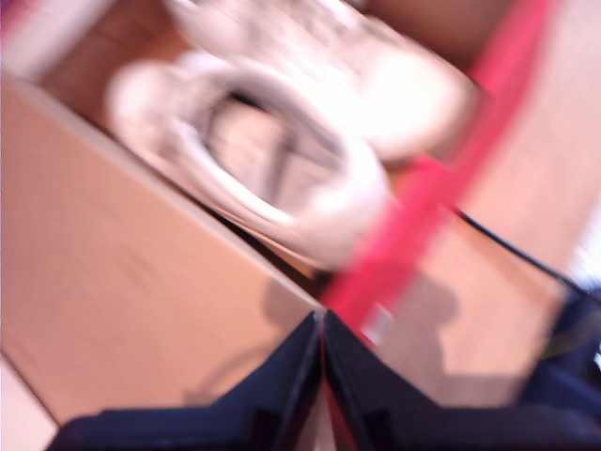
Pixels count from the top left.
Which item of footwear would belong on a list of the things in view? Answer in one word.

Shoes

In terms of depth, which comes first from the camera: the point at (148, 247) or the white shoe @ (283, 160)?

The point at (148, 247).

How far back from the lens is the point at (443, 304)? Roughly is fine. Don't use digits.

Twenty-seven centimetres.

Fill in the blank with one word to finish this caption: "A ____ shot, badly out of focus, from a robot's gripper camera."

Blurry

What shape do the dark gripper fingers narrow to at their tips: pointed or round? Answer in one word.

Pointed

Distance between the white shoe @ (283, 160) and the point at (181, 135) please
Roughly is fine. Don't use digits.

Seven centimetres.

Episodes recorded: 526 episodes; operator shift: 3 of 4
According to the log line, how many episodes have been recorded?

526 episodes

